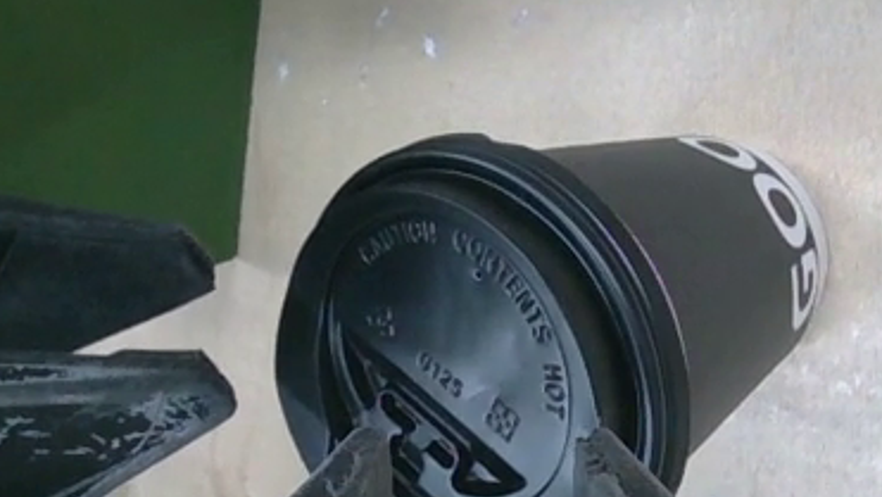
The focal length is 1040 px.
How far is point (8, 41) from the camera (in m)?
0.29
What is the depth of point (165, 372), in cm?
17.0
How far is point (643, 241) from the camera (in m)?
0.18
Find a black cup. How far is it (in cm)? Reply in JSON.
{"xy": [545, 293], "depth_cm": 16.9}
